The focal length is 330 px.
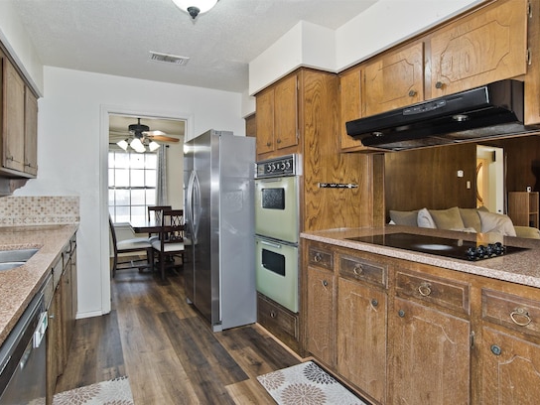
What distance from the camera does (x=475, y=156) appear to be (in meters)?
4.47

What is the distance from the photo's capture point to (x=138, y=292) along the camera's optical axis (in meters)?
4.12

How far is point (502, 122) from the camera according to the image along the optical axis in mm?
1616

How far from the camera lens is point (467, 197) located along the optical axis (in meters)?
4.57

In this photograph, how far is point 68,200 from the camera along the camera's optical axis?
3.27 meters

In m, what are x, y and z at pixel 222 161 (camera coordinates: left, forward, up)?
(0.42, 2.96, 0.37)

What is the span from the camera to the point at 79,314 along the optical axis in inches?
129

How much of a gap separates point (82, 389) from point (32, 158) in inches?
77.9

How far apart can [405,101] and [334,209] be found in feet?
3.07

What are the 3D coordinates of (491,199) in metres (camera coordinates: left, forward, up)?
(-2.63, 3.97, 0.04)

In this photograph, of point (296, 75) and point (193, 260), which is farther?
point (193, 260)

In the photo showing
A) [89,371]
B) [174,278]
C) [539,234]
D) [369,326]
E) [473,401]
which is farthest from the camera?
[174,278]

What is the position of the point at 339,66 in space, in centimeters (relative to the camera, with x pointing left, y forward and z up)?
(-53, 252, 103)

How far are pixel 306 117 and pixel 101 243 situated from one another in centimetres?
243

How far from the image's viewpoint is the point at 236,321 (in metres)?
3.01

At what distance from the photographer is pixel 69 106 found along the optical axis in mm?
3277

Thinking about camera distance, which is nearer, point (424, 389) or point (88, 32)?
point (424, 389)

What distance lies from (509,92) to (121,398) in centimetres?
262

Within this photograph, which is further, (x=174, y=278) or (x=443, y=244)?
(x=174, y=278)

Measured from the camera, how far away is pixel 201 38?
8.66 ft

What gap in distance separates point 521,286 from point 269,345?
1.92 meters

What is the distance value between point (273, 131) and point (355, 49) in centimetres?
88

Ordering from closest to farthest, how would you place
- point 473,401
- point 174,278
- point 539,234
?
1. point 473,401
2. point 539,234
3. point 174,278
